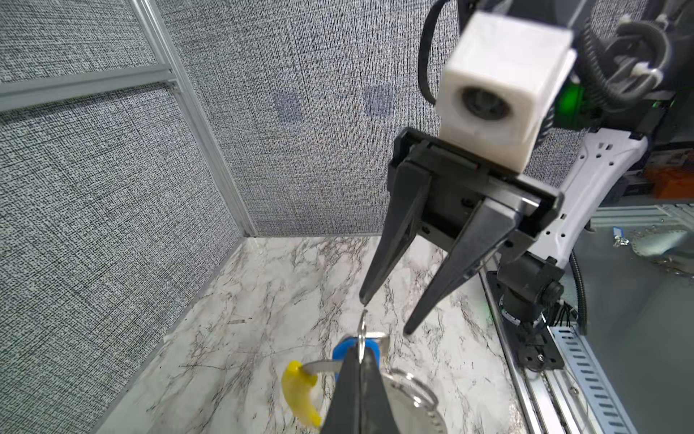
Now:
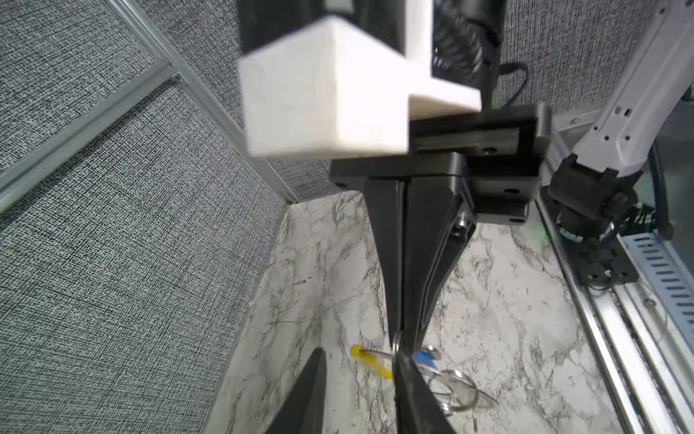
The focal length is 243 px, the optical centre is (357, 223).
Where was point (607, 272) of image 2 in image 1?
[540, 357]
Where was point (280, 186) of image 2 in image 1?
[242, 216]
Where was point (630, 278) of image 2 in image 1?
[557, 365]
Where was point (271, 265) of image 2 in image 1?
[207, 297]
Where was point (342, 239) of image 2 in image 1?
[297, 283]
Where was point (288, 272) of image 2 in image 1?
[226, 307]
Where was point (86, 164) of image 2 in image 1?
[29, 124]
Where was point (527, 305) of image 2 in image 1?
[472, 380]
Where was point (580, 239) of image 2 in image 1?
[518, 322]
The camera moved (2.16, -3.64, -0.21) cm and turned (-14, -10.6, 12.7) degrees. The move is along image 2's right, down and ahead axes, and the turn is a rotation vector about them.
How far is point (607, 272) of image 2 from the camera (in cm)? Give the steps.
Same point in image 1: (540, 357)
Lens distortion: small, but non-square pixels can throw off triangulation
Depth ≈ 37.0 cm
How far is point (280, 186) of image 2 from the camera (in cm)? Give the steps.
Same point in image 1: (242, 216)
Lens distortion: small
Without the rotation = (242, 216) rotated by (14, 10.6, -12.7) degrees = (286, 178)
Disparity in y = 178 - 186 = -8 px, too small to triangulate
Depth ≈ 88.1 cm
